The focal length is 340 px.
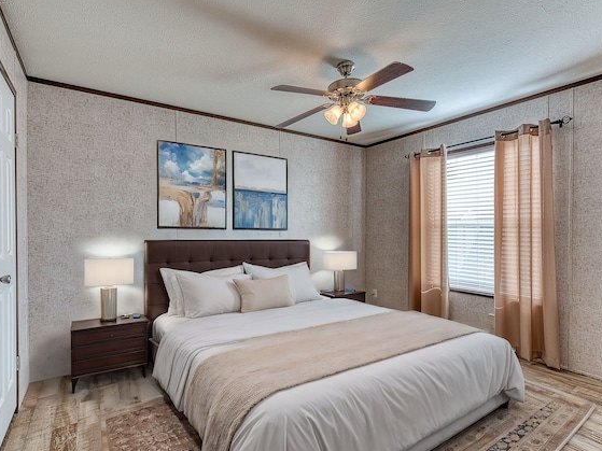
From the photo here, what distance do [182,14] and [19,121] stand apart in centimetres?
167

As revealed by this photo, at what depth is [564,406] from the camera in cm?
258

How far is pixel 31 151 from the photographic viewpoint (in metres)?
2.93

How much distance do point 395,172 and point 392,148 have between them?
37cm

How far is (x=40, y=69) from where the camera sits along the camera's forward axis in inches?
110

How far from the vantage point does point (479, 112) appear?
3.88 metres

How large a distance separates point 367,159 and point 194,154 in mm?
2746

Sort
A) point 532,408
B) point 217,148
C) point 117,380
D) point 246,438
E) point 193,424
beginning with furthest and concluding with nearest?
point 217,148, point 117,380, point 532,408, point 193,424, point 246,438

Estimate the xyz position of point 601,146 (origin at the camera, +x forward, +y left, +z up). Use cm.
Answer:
(302, -265, 69)

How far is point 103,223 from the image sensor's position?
3.25 meters

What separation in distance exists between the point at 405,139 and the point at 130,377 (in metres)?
4.32

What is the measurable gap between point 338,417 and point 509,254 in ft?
9.33

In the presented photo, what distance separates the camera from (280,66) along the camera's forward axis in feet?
9.17

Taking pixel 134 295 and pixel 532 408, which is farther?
pixel 134 295

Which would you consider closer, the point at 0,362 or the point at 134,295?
the point at 0,362

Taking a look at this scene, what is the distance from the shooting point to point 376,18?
7.12ft

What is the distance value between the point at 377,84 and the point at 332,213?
281 centimetres

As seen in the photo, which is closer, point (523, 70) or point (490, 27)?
point (490, 27)

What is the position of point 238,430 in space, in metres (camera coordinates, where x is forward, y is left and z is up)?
(1.53, 0.29, -0.94)

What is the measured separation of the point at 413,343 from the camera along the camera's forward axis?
2235 mm

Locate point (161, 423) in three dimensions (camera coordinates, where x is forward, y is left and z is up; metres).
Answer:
(2.32, 0.98, -1.38)

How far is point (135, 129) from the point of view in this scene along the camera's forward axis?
11.3 feet

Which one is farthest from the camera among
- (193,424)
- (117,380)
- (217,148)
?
(217,148)
